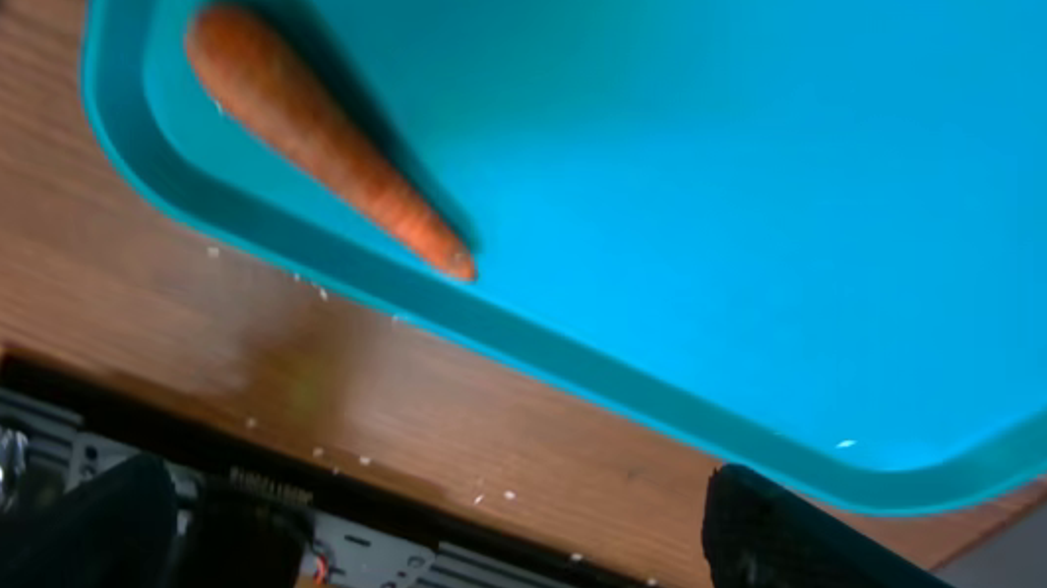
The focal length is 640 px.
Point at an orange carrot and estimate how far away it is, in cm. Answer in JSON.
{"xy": [256, 77], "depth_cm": 18.6}
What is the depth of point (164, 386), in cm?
32.8
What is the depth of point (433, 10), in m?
0.194
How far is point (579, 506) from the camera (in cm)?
35.6
